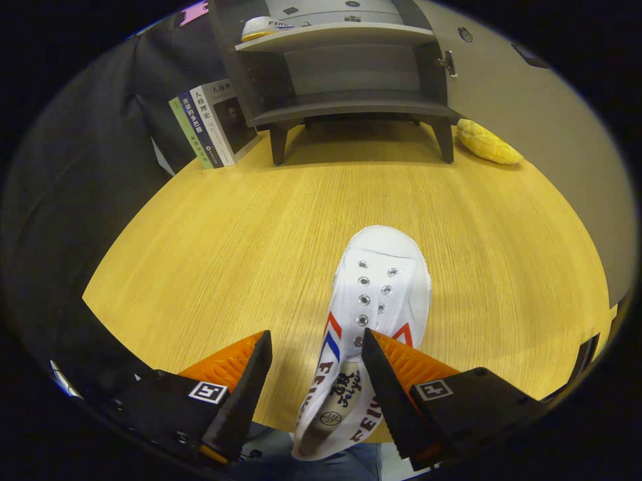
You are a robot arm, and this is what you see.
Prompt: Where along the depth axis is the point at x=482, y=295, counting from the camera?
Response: 15.5 cm

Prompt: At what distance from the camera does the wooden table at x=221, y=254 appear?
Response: 25.5 cm

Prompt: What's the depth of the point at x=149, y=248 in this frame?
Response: 30.4 cm

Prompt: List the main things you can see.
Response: White sneakers, shoe rack, books, yellow object, wooden table, gripper fingers

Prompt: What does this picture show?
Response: It shows a gripper over a wooden table with a white sneaker between its fingers and a small shoe rack at the back.

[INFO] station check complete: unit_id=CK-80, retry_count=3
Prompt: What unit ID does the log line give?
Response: CK-80

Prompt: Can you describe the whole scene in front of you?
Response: A white sneaker with red and blue stripes lies on a light wooden table, close to the orange and black gripper fingers. Behind it stands a small dark rack with another shoe on top, with some upright books to its left and a yellow object to its right. Dark fabric hangs on the left side, and a grey surface rises on the right.

